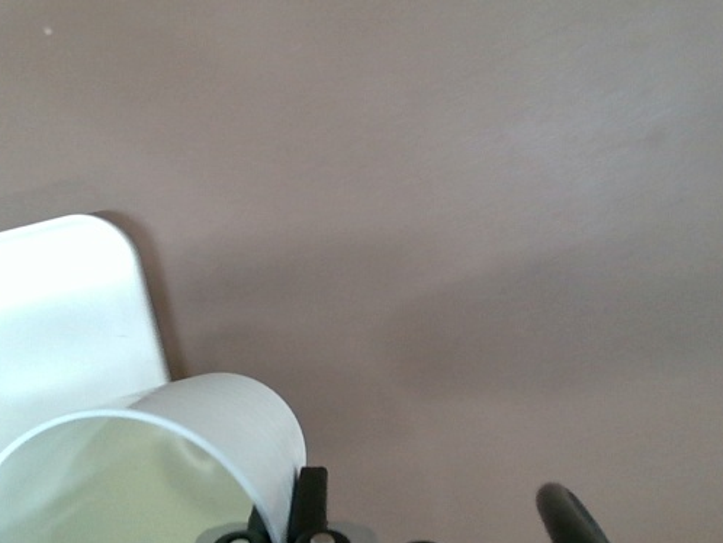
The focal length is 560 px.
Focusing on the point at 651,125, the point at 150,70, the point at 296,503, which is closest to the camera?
the point at 296,503

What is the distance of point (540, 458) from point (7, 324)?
1.069 feet

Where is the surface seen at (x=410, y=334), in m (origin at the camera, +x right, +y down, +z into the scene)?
(0.027, 0.035, 0.314)

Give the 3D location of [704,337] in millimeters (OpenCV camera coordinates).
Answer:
(179, 35, 300)

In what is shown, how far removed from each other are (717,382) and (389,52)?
24.5cm

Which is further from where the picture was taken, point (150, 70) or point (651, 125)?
point (150, 70)

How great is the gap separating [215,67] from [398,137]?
10.8 cm

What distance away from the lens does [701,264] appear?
29.7 centimetres

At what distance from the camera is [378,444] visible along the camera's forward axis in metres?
0.323

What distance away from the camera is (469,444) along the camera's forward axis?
1.042 ft

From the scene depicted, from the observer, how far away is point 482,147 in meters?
0.300

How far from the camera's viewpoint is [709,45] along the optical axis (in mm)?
286

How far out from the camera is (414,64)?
29.9 cm

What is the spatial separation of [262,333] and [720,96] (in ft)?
0.872

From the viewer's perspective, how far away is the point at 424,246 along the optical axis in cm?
30.8

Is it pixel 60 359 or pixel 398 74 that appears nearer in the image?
pixel 398 74

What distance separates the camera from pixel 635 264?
0.300m
